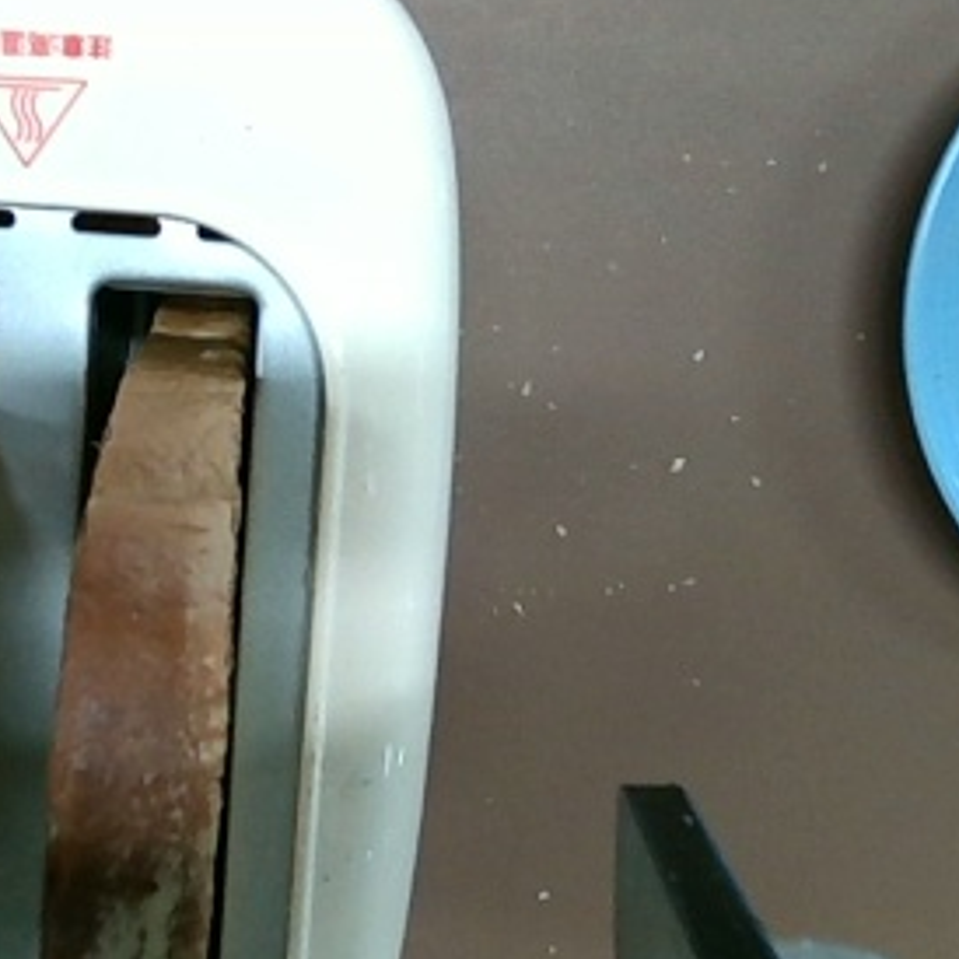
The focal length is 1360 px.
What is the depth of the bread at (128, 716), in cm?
14.2
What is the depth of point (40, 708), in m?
0.212
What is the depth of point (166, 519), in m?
0.158
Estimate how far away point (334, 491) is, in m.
0.206
